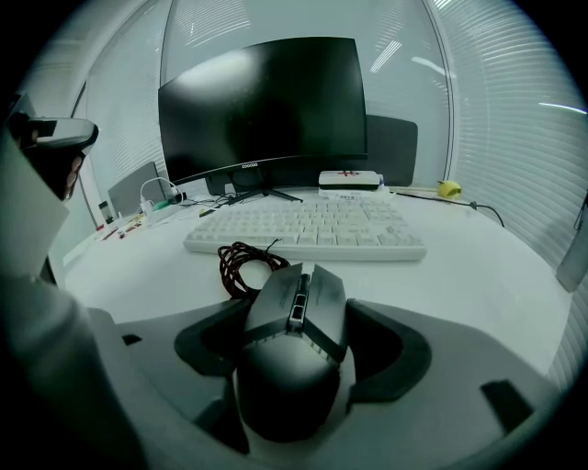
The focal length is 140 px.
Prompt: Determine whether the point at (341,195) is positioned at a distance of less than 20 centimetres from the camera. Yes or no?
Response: no

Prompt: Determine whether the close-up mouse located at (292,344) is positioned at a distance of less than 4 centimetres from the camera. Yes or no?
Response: no

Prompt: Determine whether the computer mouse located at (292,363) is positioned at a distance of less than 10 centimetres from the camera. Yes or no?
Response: yes

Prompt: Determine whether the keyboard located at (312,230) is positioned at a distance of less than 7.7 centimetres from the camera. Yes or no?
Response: no

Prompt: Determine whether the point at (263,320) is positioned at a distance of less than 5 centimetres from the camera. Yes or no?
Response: no

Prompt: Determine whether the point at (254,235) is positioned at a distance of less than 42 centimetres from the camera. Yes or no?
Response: yes

